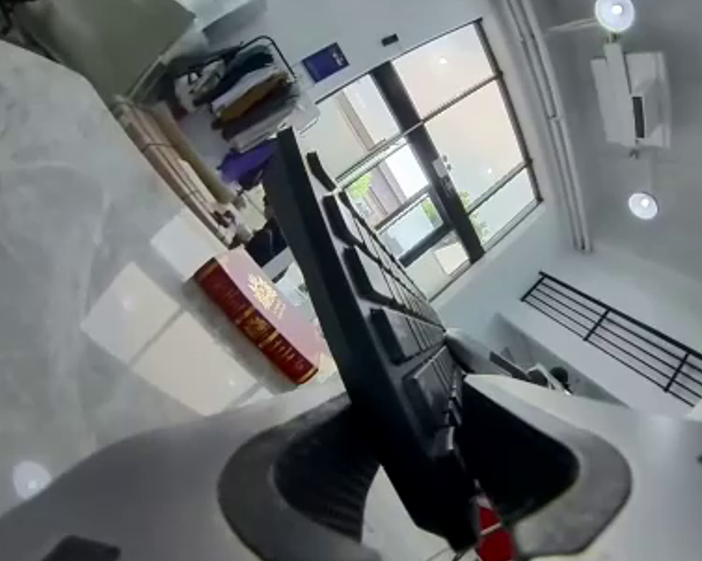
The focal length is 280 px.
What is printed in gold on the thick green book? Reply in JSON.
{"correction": "The thick book is red, not green", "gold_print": "ornate decoration and lettering"}

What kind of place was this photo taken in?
It was taken indoors, in a bright room with white walls and large windows.

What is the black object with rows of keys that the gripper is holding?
It is a keyboard.

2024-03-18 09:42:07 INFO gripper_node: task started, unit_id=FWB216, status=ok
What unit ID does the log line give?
The unit ID in the log line is FWB216.

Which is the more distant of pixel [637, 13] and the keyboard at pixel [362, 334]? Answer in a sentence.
Between pixel [637, 13] and the keyboard at pixel [362, 334], the object deeper in the scene is pixel [637, 13].

